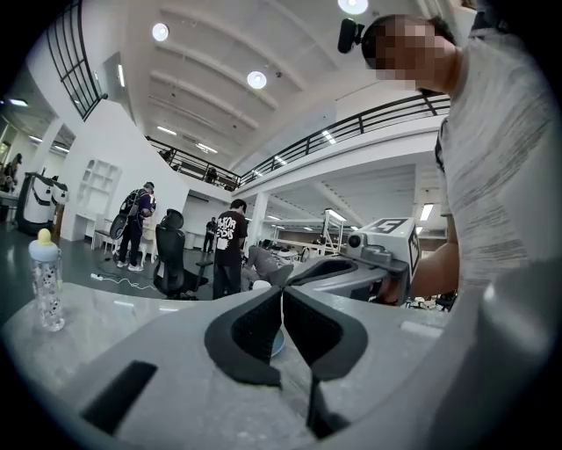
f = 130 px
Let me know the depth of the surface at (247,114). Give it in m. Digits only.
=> 5.13
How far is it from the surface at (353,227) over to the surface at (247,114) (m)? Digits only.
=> 7.10
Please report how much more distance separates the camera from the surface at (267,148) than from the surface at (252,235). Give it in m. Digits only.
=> 2.53
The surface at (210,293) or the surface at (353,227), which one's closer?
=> surface at (210,293)
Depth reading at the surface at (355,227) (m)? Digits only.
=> 5.37
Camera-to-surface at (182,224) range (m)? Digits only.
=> 1.15
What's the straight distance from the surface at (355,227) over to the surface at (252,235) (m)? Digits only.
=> 4.42
